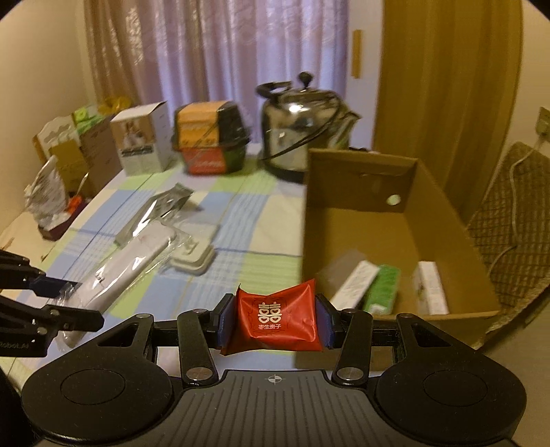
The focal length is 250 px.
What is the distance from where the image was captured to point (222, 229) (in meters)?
0.485

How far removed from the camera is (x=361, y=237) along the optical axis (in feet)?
1.491

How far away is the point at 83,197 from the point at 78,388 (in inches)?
55.75

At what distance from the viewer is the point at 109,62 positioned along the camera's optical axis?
1.269 m

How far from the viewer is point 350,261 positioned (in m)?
0.364

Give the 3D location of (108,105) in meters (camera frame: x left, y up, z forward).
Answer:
(1.139, 0.912, 1.308)

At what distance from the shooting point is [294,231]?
47.4 cm

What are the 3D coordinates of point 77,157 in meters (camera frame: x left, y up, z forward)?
(1.001, 0.415, 0.974)

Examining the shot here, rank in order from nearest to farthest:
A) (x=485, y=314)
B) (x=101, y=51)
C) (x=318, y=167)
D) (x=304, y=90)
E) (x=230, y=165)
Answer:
1. (x=485, y=314)
2. (x=318, y=167)
3. (x=304, y=90)
4. (x=230, y=165)
5. (x=101, y=51)

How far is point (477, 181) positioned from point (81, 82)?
2.588 metres

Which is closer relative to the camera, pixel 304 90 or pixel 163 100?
pixel 304 90

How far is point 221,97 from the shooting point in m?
1.451

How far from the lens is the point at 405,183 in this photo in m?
0.449

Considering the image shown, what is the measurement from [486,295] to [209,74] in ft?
5.486

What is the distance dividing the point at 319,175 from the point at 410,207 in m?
0.195

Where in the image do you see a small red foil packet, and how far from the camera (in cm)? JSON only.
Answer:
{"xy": [275, 318], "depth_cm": 13.0}

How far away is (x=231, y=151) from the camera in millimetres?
585

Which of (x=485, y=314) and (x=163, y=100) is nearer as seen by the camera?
(x=485, y=314)
